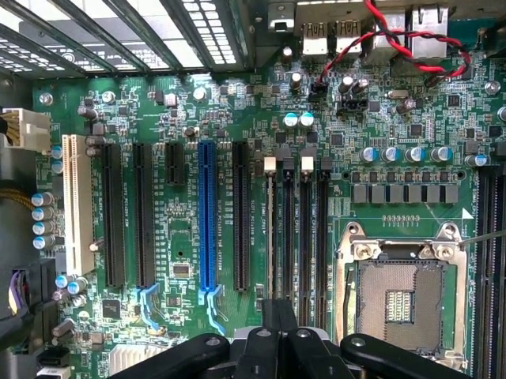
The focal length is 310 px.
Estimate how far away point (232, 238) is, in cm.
19.3
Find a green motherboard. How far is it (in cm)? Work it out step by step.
Pixel: (299, 193)
Edges: (92, 226), (476, 213)
Size in pixels = √((476 − 92)² + (226 − 213)²) = 384 px
True size ≈ 23.5 cm
Depth = focal length × true size / size in pixels = 310 × 23.5 / 384 = 19.0 cm
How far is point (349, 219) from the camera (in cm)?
18.7
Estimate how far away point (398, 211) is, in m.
0.18
